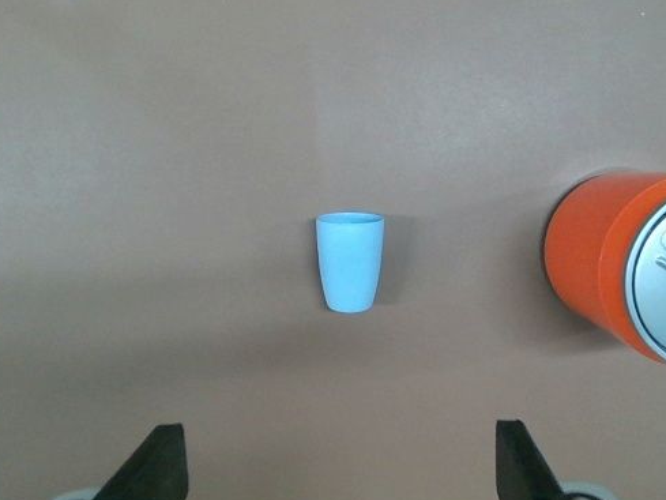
What distance is the point at (591, 74) from the camera at, in centimetres? Tell me briefly.
Roughly 58.5cm.
please estimate depth for the point at (510, 41)
[centimetres] Tell me briefly.
The point at (510, 41) sits about 58.9cm away.
Can you estimate how far the point at (553, 34) is from the point at (510, 41), in centimetres? Tell me briefly.
5.1cm or so.
In this image, is the point at (294, 263) over 38cm away from the camera?
yes
Guess how far the point at (576, 139) is from the lens. [centimetres] Tell me briefly.
Around 59.8cm.
What's the camera depth reading for the point at (553, 34), in centimetres? Tell me briefly.
Estimated at 58.3cm.
Distance of the point at (264, 247) from the lens, in centimetres? Tell me briefly.
Maybe 65.4cm.
Please verify whether the lens is less than 40cm from the point at (450, 394).
no
